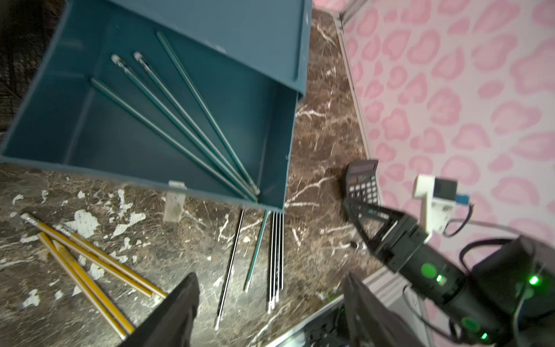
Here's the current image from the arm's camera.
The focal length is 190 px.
To get my fingers lined up with the pulled-out dark-teal plastic drawer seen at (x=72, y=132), which way and how far do I move sideways? Answer in a sentence.

The side offset from the fingertips to the pulled-out dark-teal plastic drawer works out to 16.7 centimetres to the left.

Quick one: depth of the pulled-out dark-teal plastic drawer? Answer in a sentence.

Relative to the camera, the pulled-out dark-teal plastic drawer sits at a depth of 16.4 centimetres.

As viewed from the wrist camera, by how much is the pulled-out dark-teal plastic drawer above or below the gripper's line? Answer in a sentence.

Aligning the fingers with the pulled-out dark-teal plastic drawer, as seen in the wrist camera, takes a vertical move of 4.4 centimetres up.

